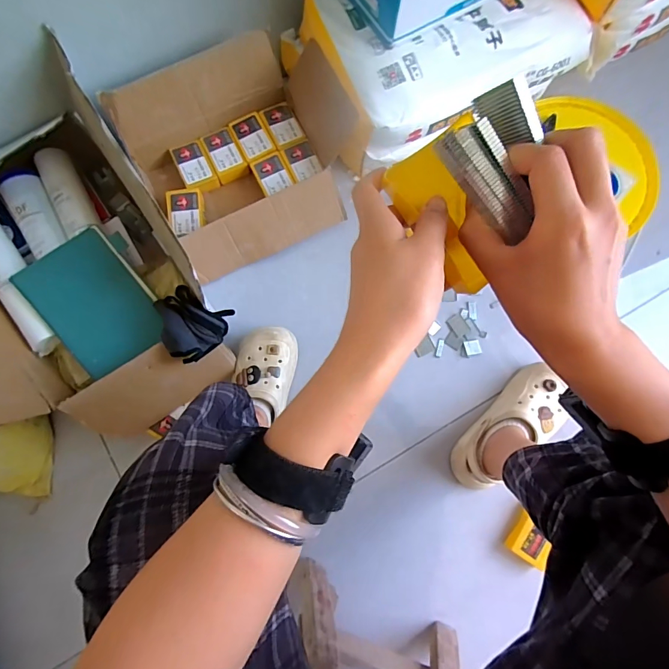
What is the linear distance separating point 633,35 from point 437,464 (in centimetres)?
90.4

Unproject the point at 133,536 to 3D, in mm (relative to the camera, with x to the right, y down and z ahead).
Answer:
(-116, 117, 225)

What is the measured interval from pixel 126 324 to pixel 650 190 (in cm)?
98.2

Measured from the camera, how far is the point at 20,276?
0.61 meters

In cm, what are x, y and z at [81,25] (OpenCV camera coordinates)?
(-38.0, -46.4, 58.5)

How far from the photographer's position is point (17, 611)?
0.65 metres

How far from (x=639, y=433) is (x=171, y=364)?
578 mm

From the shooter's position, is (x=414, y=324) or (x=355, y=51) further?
(x=355, y=51)

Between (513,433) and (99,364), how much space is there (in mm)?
663

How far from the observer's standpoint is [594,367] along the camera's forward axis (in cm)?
21.3

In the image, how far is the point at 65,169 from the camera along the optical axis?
2.216ft

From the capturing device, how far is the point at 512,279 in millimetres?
223

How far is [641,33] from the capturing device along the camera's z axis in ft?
2.48

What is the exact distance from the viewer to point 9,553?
2.188 ft

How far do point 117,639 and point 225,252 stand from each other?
62.8 cm

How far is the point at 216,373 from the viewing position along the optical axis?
656 mm

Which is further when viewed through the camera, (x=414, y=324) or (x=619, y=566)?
(x=619, y=566)

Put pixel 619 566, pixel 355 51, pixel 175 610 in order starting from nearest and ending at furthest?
pixel 175 610 < pixel 619 566 < pixel 355 51

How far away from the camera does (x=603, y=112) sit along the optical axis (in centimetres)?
78.0

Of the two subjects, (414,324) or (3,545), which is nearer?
(414,324)

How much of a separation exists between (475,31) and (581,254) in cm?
67.0

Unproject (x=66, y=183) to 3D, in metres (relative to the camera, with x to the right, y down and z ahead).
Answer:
(-0.458, -0.257, 0.664)

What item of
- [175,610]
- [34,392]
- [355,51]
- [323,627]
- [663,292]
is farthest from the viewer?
[663,292]
